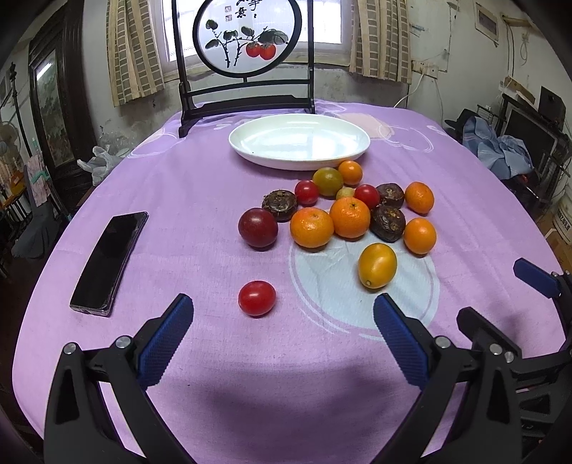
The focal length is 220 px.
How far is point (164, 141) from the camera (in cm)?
45.3
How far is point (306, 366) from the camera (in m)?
0.14
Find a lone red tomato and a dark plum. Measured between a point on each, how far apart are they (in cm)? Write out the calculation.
Lone red tomato: pixel (257, 298), depth ~ 16.2 cm
Dark plum: pixel (257, 227), depth ~ 20.5 cm
Difference in the image plane ~ 5.5 cm
Depth difference = 20.5 - 16.2 = 4.3 cm
Distance = sqrt(difference in the image plane**2 + depth difference**2) = sqrt(5.5**2 + 4.3**2) = 7.0 cm
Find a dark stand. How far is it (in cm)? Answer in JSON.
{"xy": [247, 54], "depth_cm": 40.4}
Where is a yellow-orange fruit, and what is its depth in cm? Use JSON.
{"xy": [377, 265], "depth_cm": 16.9}
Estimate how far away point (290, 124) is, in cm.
44.8
